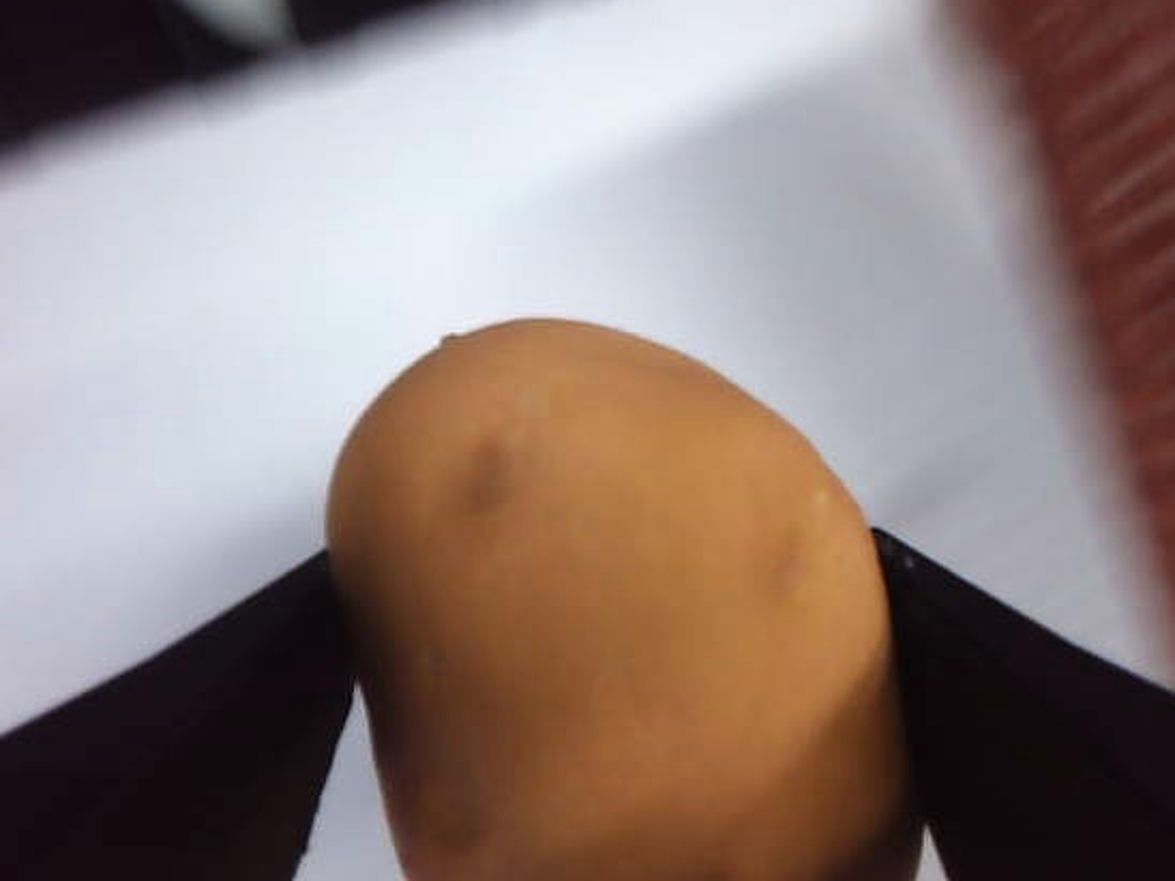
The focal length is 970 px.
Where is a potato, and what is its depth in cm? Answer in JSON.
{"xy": [612, 592], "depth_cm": 9.7}
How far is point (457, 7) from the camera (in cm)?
46.4
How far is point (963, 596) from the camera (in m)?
0.12
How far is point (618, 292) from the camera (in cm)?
41.0
